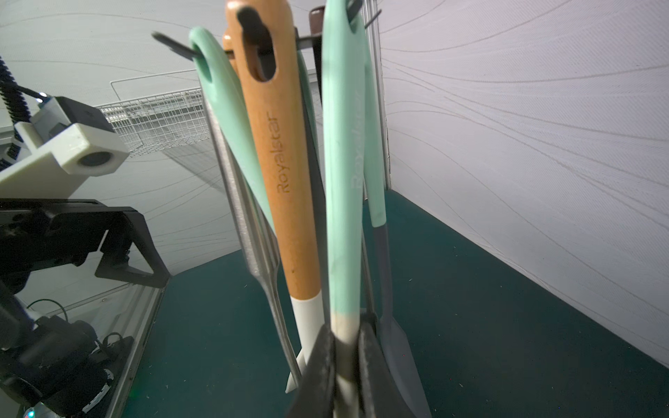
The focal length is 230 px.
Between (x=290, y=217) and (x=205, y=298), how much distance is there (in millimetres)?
589

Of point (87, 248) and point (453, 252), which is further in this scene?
point (453, 252)

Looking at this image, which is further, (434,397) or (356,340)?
(434,397)

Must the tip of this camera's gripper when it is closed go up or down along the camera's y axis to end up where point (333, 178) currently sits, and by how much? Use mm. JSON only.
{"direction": "up", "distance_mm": 58}

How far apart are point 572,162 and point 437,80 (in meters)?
0.30

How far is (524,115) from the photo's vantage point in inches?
15.16

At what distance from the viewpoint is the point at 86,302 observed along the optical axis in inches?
23.34

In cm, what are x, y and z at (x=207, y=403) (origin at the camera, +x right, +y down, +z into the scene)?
(-21.0, 28.7, 36.2)

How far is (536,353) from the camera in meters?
0.35

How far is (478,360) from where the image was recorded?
1.161 ft

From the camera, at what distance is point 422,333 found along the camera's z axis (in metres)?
0.40

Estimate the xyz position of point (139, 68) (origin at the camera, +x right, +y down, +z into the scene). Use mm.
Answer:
(-443, -273, 509)

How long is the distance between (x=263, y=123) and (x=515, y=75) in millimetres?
461

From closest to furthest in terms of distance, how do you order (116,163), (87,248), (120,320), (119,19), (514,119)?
(116,163) → (87,248) → (514,119) → (119,19) → (120,320)

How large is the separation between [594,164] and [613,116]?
6.1cm

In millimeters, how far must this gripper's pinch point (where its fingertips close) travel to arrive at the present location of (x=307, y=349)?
25

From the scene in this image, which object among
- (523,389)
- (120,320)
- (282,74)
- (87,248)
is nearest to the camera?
(282,74)

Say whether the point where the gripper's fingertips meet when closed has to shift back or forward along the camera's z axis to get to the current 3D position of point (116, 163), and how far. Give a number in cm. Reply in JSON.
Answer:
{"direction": "forward", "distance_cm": 9.7}

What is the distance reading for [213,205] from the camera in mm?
653

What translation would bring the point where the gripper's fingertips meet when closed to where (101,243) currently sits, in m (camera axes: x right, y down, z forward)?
(-0.240, -0.014, 0.138)

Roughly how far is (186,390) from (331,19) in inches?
20.59

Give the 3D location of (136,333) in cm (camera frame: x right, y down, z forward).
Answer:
(-43.8, 25.6, 49.6)

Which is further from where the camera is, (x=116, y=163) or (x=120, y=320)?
(x=120, y=320)

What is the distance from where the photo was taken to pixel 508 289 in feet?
1.47

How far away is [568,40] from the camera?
31.0 cm

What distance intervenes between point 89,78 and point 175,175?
0.23 meters

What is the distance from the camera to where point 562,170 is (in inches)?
14.20
